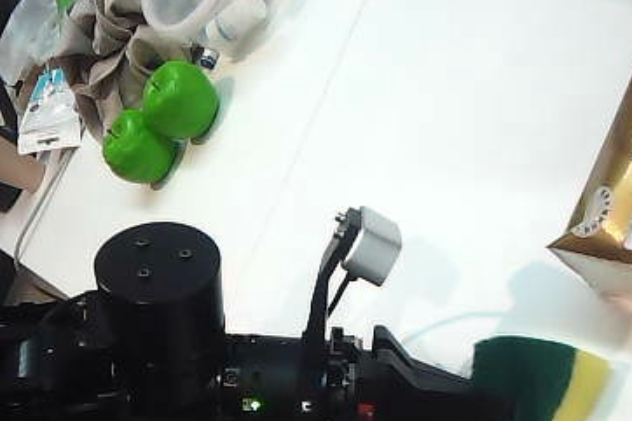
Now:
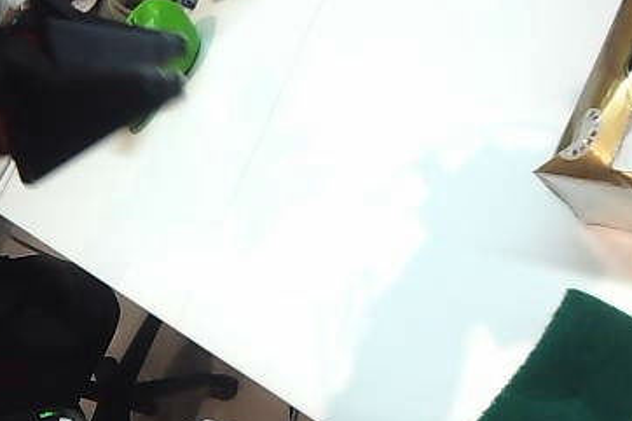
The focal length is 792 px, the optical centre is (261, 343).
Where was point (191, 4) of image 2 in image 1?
[210, 64]
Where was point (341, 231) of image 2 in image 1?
[358, 293]
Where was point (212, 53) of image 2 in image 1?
[230, 113]
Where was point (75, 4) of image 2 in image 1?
[99, 65]
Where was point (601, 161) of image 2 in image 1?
[613, 239]
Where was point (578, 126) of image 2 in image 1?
[589, 204]
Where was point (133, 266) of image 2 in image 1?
hidden
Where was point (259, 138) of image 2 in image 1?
[277, 198]
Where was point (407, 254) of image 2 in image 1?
[424, 318]
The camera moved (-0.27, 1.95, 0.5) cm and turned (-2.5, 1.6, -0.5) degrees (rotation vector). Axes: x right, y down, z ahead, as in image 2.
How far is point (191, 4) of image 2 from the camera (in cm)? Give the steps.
In image 1: (210, 64)
Lens distortion: small
Without the rotation = (210, 64) rotated by (2.5, -1.6, 0.5) degrees = (189, 23)
Parallax in y = 23 − 4 = 19 px
Pixels from centre = 23 − 343 = -320 px
Depth = (focal length × move down − pixels from centre × move ahead) / parallax = (792 × 1.95 − (-320) × 0.5) / 19 = (1544.4 − (-160)) / 19 = 1704.4 / 19 = 89.7 cm
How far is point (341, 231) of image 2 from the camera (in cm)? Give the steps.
In image 1: (358, 293)
Lens distortion: small
Without the rotation = (358, 293) rotated by (2.5, -1.6, 0.5) degrees = (337, 259)
Parallax in y = 259 − 231 = 28 px
Pixels from centre = 259 − 343 = -84 px
Depth = (focal length × move down − pixels from centre × move ahead) / parallax = (792 × 1.95 − (-84) × 0.5) / 28 = (1544.4 − (-42)) / 28 = 1586.4 / 28 = 56.7 cm
